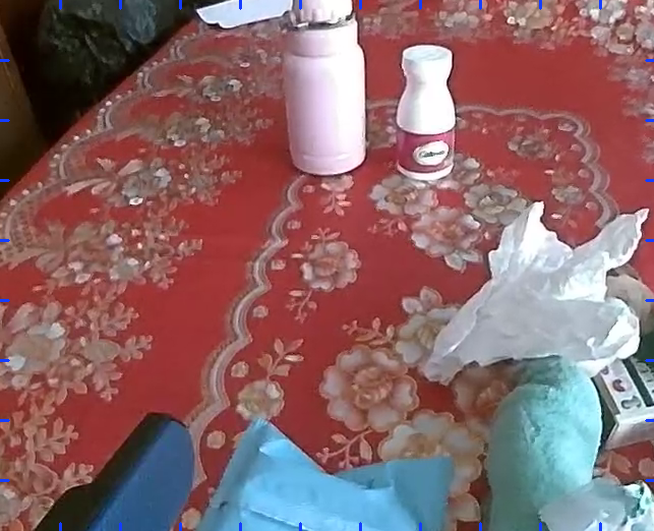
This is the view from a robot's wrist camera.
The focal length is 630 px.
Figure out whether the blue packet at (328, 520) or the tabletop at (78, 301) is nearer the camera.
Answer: The blue packet
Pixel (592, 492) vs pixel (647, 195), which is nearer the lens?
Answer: Pixel (592, 492)
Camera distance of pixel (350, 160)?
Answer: 21.3 in
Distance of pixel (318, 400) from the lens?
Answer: 14.1 in
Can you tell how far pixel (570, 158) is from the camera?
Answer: 21.6 in
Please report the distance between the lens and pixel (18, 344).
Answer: 16.1 in
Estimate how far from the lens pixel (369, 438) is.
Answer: 13.1 in
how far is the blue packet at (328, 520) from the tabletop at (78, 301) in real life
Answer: 10.4 in
